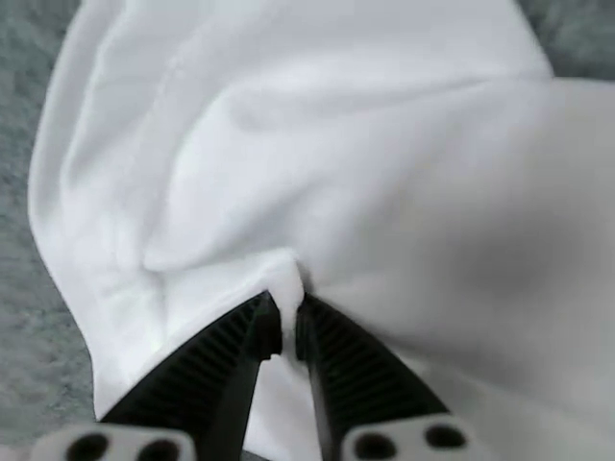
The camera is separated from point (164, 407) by 0.09 m.
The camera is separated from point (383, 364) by 0.10 m.
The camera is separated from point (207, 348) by 0.10 m.
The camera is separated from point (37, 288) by 0.14 m.
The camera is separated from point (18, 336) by 0.16 m.
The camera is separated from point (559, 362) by 0.12 m.
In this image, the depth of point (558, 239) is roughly 0.10 m.
